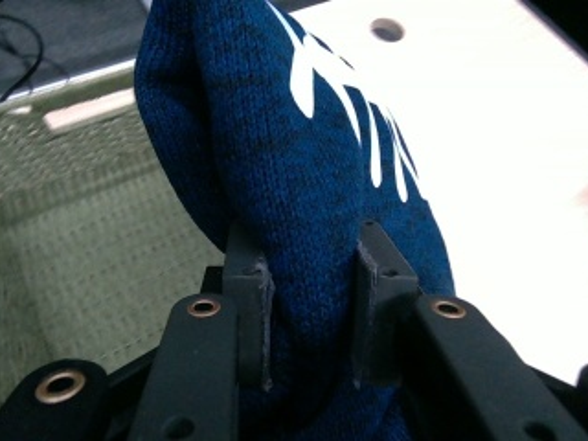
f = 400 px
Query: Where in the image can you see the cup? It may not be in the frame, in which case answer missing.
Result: missing
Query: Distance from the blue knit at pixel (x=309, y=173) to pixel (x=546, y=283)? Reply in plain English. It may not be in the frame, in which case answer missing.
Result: That's roughly 467 millimeters.
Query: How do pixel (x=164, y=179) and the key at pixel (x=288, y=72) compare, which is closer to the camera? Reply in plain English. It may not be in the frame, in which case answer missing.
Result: missing
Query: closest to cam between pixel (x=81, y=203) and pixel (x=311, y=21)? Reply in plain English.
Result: Pixel (x=81, y=203) is in front.
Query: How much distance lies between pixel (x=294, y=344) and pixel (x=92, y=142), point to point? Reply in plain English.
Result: Around 371 millimeters.
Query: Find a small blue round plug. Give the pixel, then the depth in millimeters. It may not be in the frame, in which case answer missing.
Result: missing
